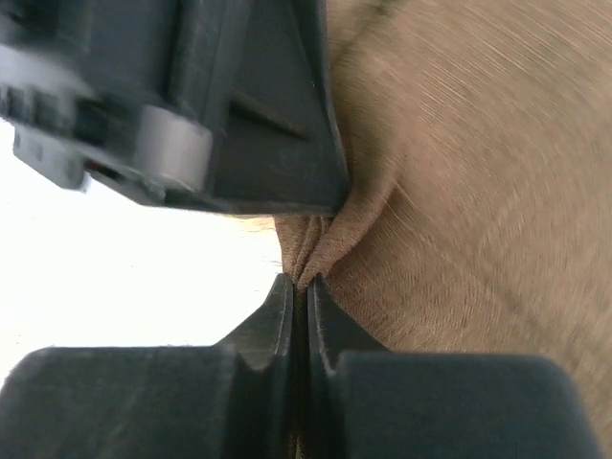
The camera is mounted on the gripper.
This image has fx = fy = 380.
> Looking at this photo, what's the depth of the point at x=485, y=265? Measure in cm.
14.4 cm
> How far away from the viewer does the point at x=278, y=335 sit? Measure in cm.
8.5 cm
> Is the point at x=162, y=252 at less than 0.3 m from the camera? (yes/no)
yes
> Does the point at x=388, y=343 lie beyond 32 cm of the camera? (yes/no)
no
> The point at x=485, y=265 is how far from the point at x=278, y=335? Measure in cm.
9.6 cm
